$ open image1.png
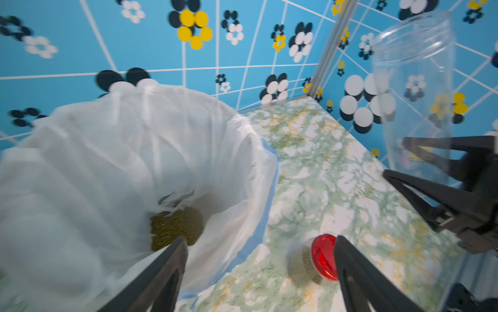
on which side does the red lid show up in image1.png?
right
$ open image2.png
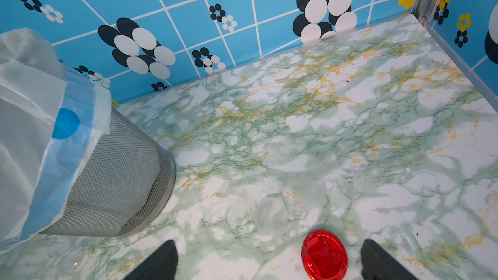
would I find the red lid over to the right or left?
right
